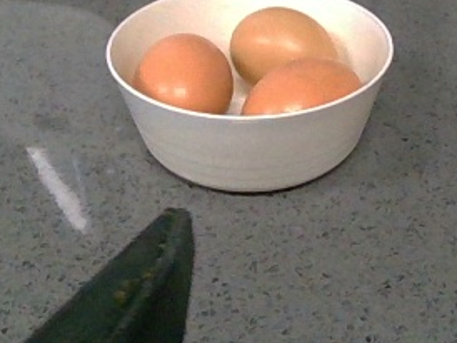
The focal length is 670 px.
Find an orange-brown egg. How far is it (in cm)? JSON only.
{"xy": [274, 37], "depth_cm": 30.1}
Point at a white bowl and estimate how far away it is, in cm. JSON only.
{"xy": [229, 154], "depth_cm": 24.7}
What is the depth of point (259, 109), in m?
0.255
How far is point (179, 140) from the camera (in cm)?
24.9
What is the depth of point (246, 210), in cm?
26.1
